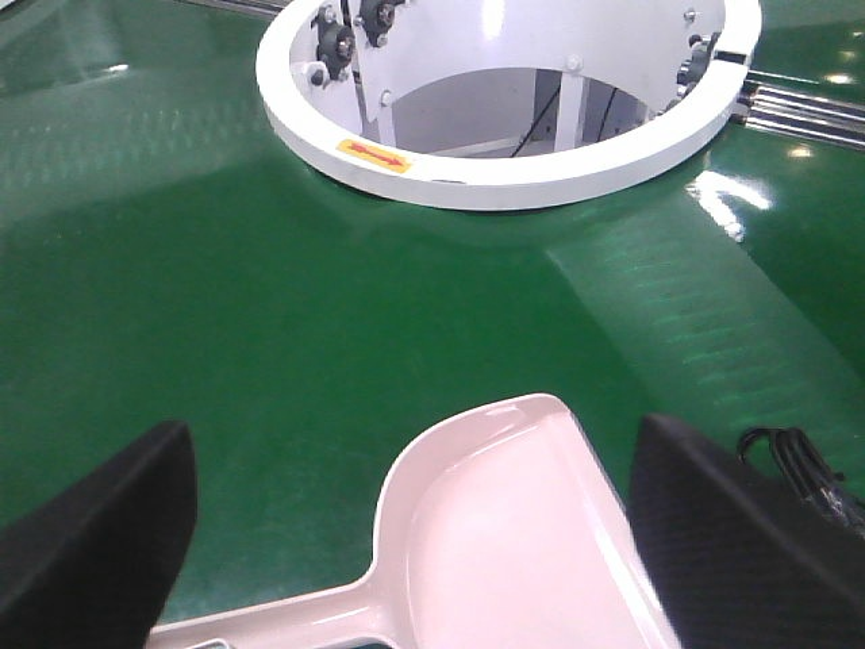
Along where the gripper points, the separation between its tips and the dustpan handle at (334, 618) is 16.2 centimetres.
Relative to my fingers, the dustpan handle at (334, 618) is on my left.
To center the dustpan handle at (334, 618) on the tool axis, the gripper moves 4.0 centimetres left and 21.2 centimetres down.
